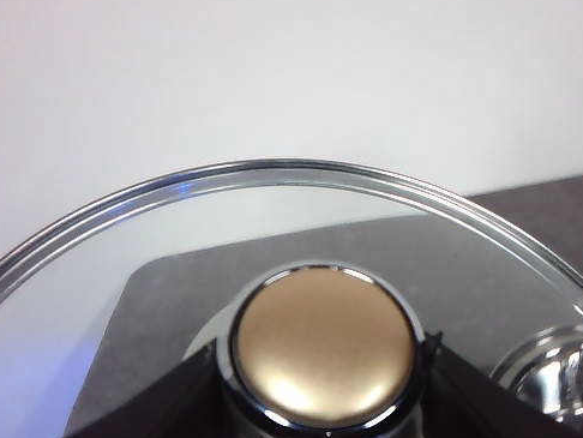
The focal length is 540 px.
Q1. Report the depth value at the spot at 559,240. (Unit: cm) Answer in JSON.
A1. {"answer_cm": 72.6}

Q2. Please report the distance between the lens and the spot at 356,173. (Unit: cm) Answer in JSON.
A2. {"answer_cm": 21.0}

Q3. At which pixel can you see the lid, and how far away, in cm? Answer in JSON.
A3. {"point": [290, 213], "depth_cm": 88.5}

